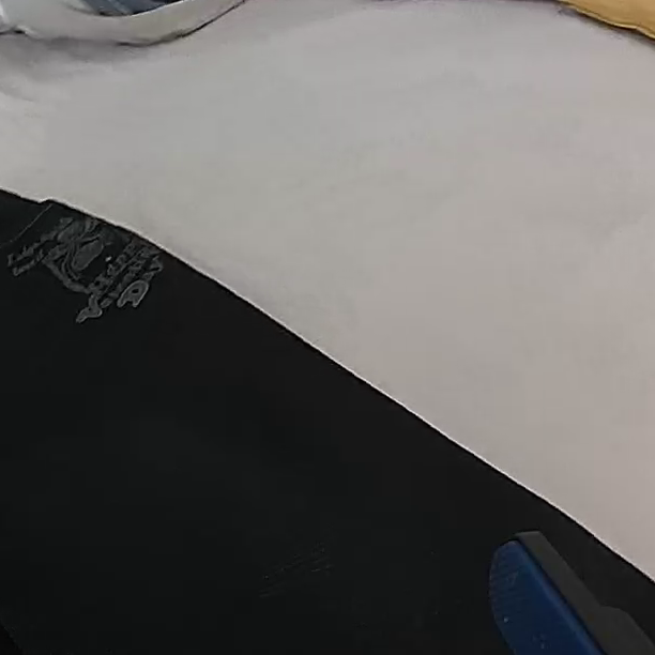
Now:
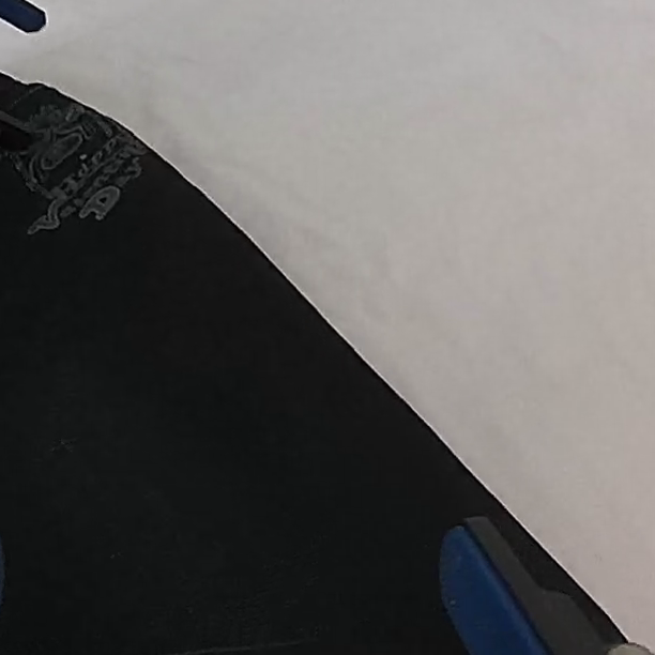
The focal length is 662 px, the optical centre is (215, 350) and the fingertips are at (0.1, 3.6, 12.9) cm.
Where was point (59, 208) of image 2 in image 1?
[98, 300]
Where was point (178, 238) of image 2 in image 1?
[206, 317]
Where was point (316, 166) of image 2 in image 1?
[293, 253]
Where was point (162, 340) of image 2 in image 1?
[215, 393]
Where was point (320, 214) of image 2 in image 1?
[302, 286]
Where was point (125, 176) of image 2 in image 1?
[150, 271]
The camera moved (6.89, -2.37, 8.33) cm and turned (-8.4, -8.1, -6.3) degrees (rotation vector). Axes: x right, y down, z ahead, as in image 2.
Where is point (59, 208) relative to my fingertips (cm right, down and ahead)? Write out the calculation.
Same point in image 1: (98, 300)
Lens distortion: small
Corrected for the turn = (98, 300) rotated by (8.4, 8.1, 6.3) degrees = (203, 194)
Disparity in x = 203 − 59 = 144 px
Pixels from centre = 203 − 215 = -12 px
Depth = (focal length × move right − pixels from centre × move ahead) ÷ disparity = (662 × 6.89 − (-12) × 8.33) ÷ 144 = (4561.18 − (-99.96)) ÷ 144 = 4661.14 ÷ 144 = 32.4 cm
Right of the camera ≈ -7.9 cm
Down from the camera ≈ -7.2 cm
From the fingertips = (right, down, depth) − fingertips = (-7.9, -7.2, 32.4) − (0.1, 3.6, 12.9) = (-8.0, -10.8, 19.5) cm
Is that point where the fingertips would close? no
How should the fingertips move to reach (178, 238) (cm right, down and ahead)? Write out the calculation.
Same point in image 1: (206, 317)
Lens distortion: small
Corrected for the turn = (206, 317) rotated by (8.4, 8.1, 6.3) degrees = (310, 222)
Disparity in x = 310 − 178 = 132 px
Pixels from centre = 310 − 215 = 95 px
Depth = (focal length × move right − pixels from centre × move ahead) ÷ disparity = (662 × 6.89 − 95 × 8.33) ÷ 132 = (4561.18 − 791.35) ÷ 132 = 3769.83 ÷ 132 = 28.6 cm
Right of the camera = (x − centre x) × depth ÷ focal length = (178 − 215) × 28.6 ÷ 662 = -1.6 cm
Down from the camera = (y − centre y) × depth ÷ focal length = (238 − 350) × 28.6 ÷ 662 = -4.8 cm
From the fingertips = (right, down, depth) − fingertips = (-1.6, -4.8, 28.6) − (0.1, 3.6, 12.9) = (-1.7, -8.4, 15.7) cm
Is that point where the fingertips would close? no
